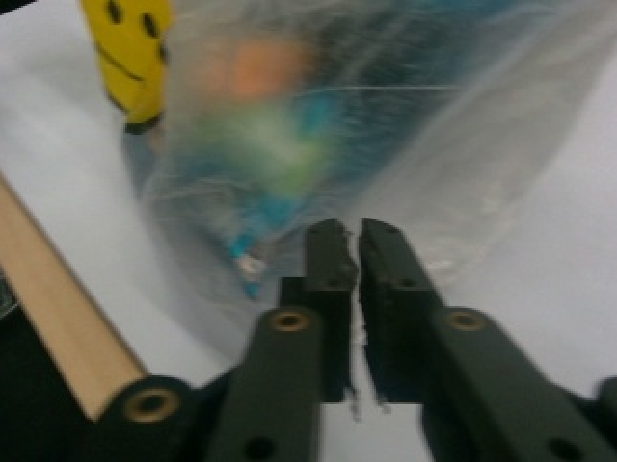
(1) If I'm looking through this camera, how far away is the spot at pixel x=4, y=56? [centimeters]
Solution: ~37.8 centimeters
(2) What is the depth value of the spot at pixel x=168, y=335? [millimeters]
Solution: ~200 millimeters
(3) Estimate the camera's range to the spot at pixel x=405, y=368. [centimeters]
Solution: ~7.8 centimeters
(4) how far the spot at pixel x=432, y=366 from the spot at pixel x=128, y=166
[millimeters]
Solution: ~253 millimeters
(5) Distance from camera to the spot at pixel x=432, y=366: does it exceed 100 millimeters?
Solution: no
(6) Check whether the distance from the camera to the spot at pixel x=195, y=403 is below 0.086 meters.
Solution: yes
